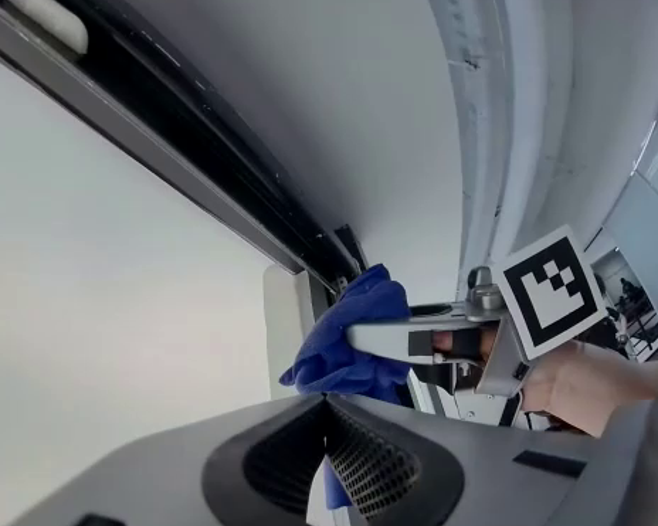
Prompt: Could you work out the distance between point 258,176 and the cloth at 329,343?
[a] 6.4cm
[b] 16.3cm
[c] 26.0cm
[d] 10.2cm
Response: b

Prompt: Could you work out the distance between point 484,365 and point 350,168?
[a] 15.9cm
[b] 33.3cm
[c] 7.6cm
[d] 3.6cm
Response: b

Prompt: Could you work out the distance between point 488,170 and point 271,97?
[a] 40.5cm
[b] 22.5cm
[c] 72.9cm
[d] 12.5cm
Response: c

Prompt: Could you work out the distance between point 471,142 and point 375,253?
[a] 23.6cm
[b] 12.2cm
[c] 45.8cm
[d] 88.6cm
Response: c

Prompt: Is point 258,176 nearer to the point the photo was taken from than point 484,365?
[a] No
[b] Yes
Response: a

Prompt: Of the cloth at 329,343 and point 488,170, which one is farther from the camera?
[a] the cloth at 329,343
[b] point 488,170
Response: b

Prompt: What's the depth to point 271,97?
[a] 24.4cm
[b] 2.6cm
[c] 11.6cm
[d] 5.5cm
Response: a

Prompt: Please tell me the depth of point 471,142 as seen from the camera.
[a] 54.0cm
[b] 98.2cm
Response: a

